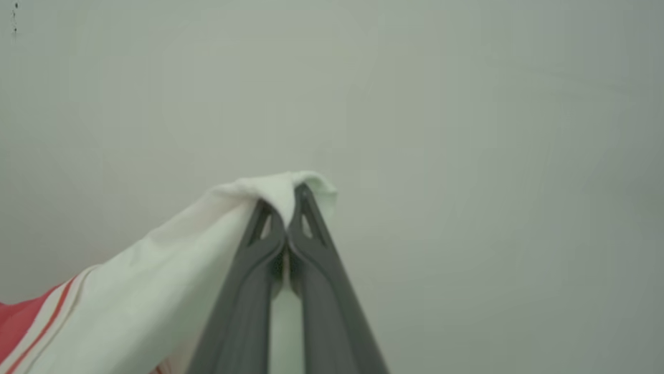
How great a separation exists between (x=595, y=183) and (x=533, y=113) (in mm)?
84

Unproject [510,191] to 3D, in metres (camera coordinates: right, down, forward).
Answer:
(0.165, 0.003, 0.349)

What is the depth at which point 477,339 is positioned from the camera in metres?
0.392

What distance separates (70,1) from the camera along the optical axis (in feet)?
1.116

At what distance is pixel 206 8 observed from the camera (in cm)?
33.6

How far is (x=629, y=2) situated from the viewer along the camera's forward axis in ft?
1.042

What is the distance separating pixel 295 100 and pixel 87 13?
0.833 ft

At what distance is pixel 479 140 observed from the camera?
13.47 inches

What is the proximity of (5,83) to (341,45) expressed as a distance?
0.403m

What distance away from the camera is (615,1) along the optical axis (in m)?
0.318

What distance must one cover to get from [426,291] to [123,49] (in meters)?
0.419

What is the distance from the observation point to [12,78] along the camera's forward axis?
0.359 meters

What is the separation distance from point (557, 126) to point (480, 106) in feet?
0.222

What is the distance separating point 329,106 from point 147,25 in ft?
0.702

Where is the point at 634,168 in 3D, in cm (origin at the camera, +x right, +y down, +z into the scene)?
(26.8, -1.7, 33.7)

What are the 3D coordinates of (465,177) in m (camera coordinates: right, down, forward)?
(0.125, -0.009, 0.350)

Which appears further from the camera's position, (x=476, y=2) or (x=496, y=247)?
(x=496, y=247)

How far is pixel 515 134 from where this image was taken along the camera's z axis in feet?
1.107

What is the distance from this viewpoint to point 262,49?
0.341m
